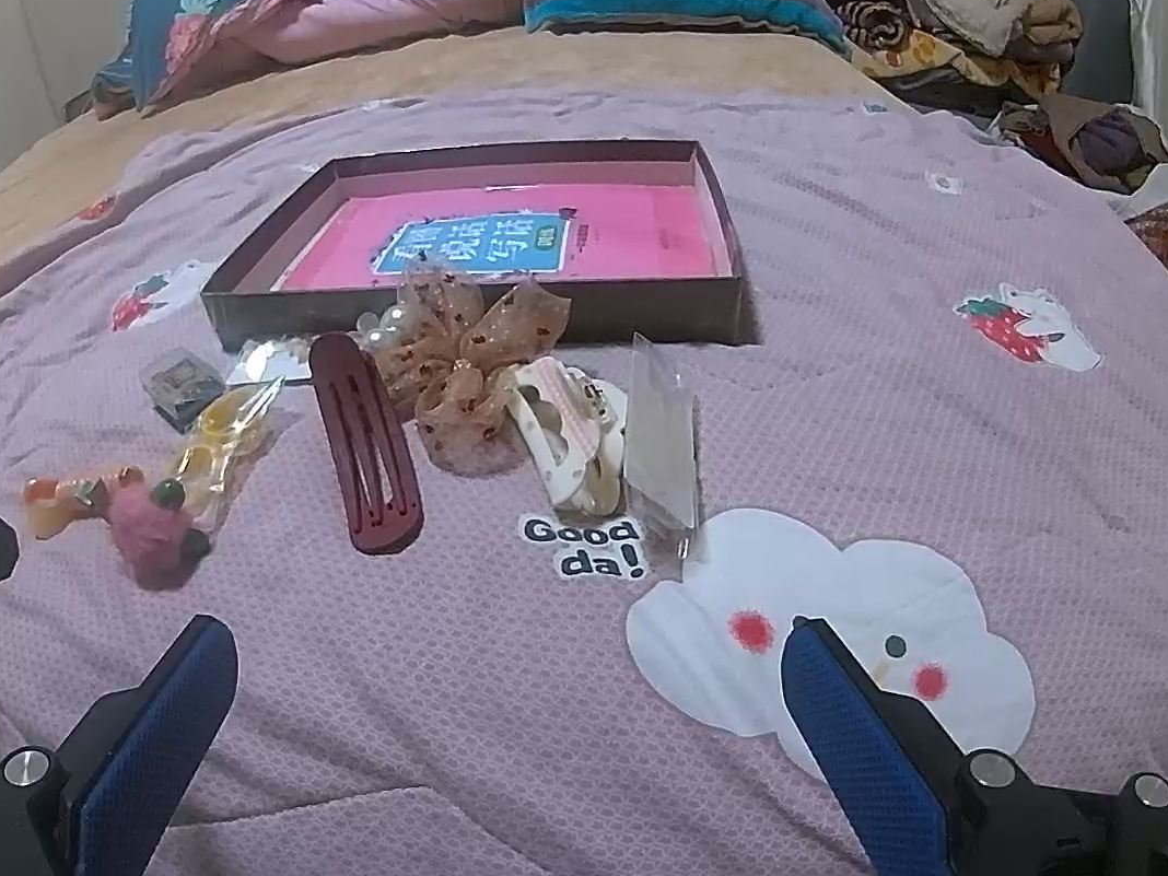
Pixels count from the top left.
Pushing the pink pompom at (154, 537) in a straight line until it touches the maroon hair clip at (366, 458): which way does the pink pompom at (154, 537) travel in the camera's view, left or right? right
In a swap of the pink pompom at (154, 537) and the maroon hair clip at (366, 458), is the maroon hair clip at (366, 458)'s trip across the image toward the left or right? left
